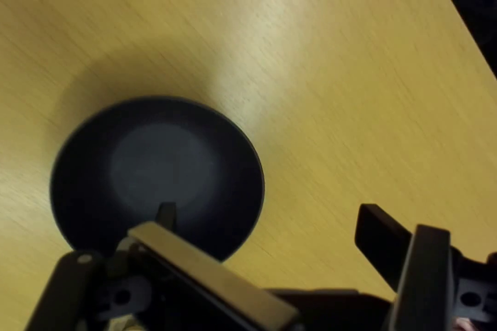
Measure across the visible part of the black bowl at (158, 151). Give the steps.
Physical size ≈ 17.2 cm
Edges: (52, 172), (263, 181)
Size in the image = √((263 - 52)² + (181 - 172)²) = 211 px
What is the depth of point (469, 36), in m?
0.316
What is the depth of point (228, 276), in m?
0.090
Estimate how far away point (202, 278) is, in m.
0.088
